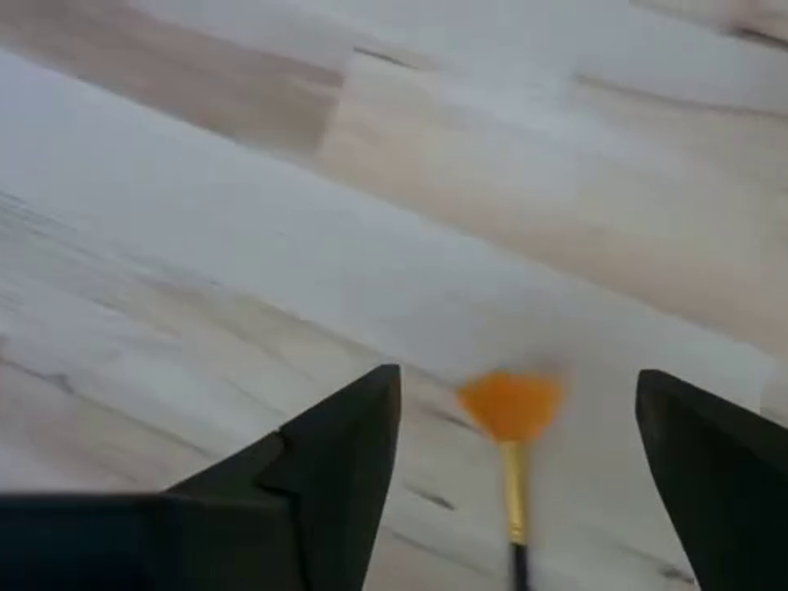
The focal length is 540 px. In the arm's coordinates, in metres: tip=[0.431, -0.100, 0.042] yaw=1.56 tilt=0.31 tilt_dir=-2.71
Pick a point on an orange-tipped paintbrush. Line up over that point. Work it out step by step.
Orange-tipped paintbrush: at (511, 430)
Going straight down, the gripper lands at: (531, 347)
Gap right in the picture ≈ -0.006 m
Gap up in the picture ≈ -0.026 m
Picture right, in the arm's axes = (cos(yaw), sin(yaw)) = (cos(1.56), sin(1.56)) = (0.011, 1.000)
Picture up, in the arm's axes = (-sin(yaw), cos(yaw)) = (-1.000, 0.011)
Move = gap right * picture right + gap up * picture up = -0.006 * (0.011, 1.000) + (-0.026) * (-1.000, 0.011) = (0.026, -0.006) m
Goal = tip + move = (0.431, -0.100) + (0.026, -0.006) = (0.457, -0.106) m
Distance to move = sqrt(0.026^2 + (-0.006)^2) = 0.027 m
Lined up already (within 0.02 m)? 0.027 >= 0.02, so no
